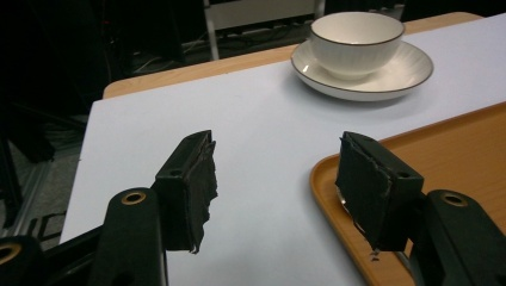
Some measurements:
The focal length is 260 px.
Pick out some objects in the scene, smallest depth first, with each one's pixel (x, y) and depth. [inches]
brown wooden tray: [466, 154]; 10.0 in
white cup: [350, 45]; 11.6 in
white saucer: [409, 67]; 14.1 in

